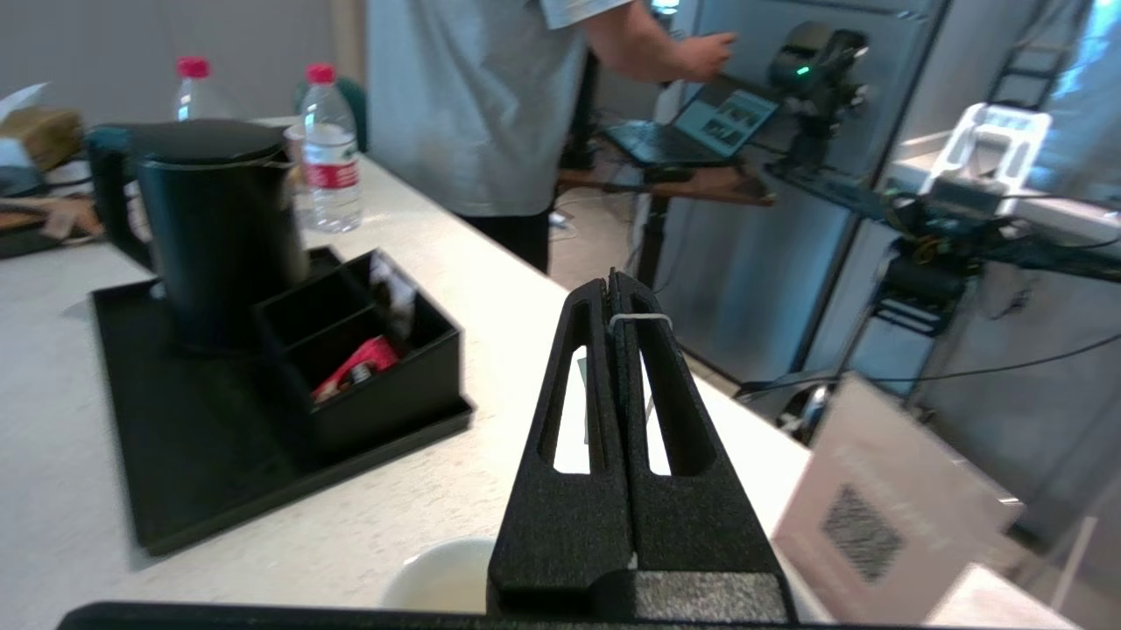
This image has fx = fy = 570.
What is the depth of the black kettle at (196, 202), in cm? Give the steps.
Actual span ≈ 21.1 cm
Edges: (183, 121), (221, 351)
Span in pixels = √((221 − 183)² + (351 − 121)²) = 233 px
Distance from the camera = focal length × actual span ÷ span in pixels = 570 × 21.1 ÷ 233 = 51.6 cm
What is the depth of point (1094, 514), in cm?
128.4
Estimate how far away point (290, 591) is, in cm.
35.4
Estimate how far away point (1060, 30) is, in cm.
104.3
